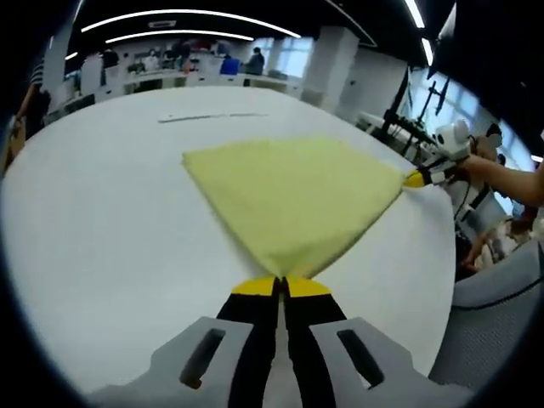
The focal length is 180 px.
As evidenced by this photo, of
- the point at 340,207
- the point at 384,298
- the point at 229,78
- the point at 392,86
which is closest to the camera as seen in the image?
the point at 384,298

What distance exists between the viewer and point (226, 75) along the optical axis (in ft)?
6.119

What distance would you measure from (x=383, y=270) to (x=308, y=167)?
17.0cm

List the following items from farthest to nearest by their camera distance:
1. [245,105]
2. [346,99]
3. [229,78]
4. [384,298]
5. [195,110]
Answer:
[346,99]
[229,78]
[245,105]
[195,110]
[384,298]

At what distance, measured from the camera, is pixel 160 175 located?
0.188 metres

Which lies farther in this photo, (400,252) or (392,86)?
(392,86)

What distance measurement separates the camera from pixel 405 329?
0.102 metres

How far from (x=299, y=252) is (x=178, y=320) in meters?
0.109

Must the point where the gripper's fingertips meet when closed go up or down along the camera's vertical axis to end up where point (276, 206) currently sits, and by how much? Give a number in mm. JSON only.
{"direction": "up", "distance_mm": 45}

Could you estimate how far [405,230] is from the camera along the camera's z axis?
8.51 inches

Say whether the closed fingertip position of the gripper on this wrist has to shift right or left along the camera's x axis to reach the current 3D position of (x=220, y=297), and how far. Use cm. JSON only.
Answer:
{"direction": "left", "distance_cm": 3.9}

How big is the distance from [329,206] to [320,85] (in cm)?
428.8

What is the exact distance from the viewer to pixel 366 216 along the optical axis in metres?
0.205

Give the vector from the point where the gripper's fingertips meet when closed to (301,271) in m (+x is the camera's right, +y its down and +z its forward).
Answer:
(0.020, 0.005, 0.008)

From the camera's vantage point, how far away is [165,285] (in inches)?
4.05

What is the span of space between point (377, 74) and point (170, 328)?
195.15 inches

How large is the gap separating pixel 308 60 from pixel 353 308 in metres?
4.892

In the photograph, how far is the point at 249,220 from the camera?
0.162 m

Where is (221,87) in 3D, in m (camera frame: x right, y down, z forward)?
(-0.298, -0.581, 0.768)

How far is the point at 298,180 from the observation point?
224mm

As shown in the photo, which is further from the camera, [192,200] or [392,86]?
[392,86]

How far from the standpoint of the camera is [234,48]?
144.38 inches

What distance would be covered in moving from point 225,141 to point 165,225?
0.192m

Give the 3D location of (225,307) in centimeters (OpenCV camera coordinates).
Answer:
(-2.5, 5.0, 7.1)

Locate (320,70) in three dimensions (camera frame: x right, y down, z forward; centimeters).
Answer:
(94.5, -299.3, 331.0)

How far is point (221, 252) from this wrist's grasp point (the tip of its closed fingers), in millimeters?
48

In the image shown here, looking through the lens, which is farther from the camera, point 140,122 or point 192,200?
point 140,122
